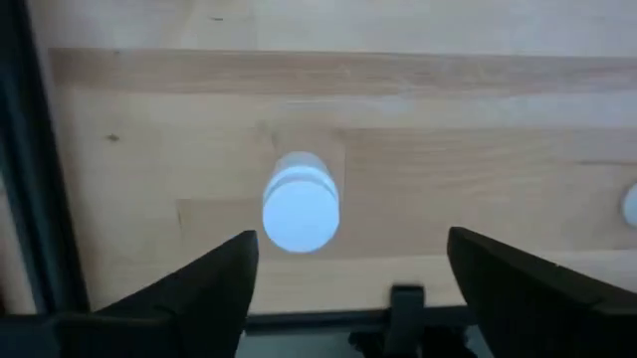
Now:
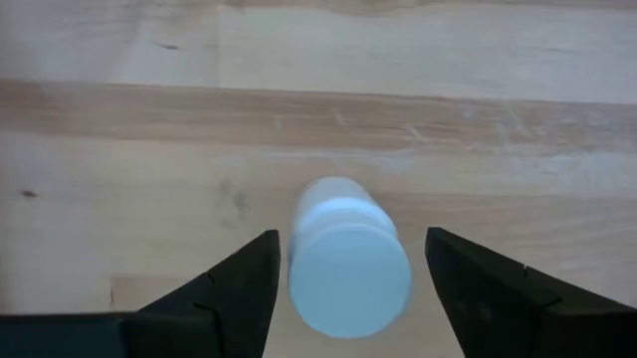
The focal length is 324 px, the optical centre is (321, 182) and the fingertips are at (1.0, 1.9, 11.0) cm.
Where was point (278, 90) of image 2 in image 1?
[301, 51]
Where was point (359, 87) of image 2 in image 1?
[363, 46]
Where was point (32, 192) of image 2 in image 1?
[116, 136]
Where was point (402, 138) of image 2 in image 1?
[395, 86]
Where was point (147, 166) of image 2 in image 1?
[203, 113]
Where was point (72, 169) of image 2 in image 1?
[145, 117]
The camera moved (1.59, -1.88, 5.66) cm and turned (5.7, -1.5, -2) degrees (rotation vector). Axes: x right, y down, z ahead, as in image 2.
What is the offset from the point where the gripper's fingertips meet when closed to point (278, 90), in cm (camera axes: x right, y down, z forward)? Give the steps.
Match in image 1: (301, 51)
Lens distortion: small
With the camera's turn undone = (301, 51) rotated by (-5.7, 1.5, 2) degrees = (314, 87)
Parallax in x = 314 - 278 = 36 px
Pixels from centre = 314 - 321 = -7 px
Depth = (focal length * move right - pixels from centre * move ahead) / parallax = (324 * 1.59 - (-7) * 5.66) / 36 = (515.16 - (-39.62)) / 36 = 554.78 / 36 = 15.4 cm
Right of the camera = (x - centre x) * depth / focal length = (278 - 321) * 15.4 / 324 = -2.0 cm
Down from the camera = (y - centre y) * depth / focal length = (90 - 182) * 15.4 / 324 = -4.4 cm
Offset = (right, down, depth) - fingertips = (-2.0, -4.4, 15.4) - (1.0, 1.9, 11.0) = (-3.0, -6.3, 4.4) cm
Would closing now pinch that exact spot? no
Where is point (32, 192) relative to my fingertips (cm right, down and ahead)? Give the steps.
Match in image 1: (116, 136)
Lens distortion: small
With the camera's turn undone = (116, 136) rotated by (-5.7, 1.5, 2) degrees = (131, 162)
Parallax in x = 131 - 32 = 99 px
Pixels from centre = 131 - 321 = -190 px
Depth = (focal length * move right - pixels from centre * move ahead) / parallax = (324 * 1.59 - (-190) * 5.66) / 99 = (515.16 - (-1075.4)) / 99 = 1590.56 / 99 = 16.1 cm
Right of the camera ~ -14.6 cm
Down from the camera ~ 0.5 cm
Offset = (right, down, depth) - fingertips = (-14.6, 0.5, 16.1) - (1.0, 1.9, 11.0) = (-15.6, -1.4, 5.1) cm
Would closing now pinch that exact spot? no
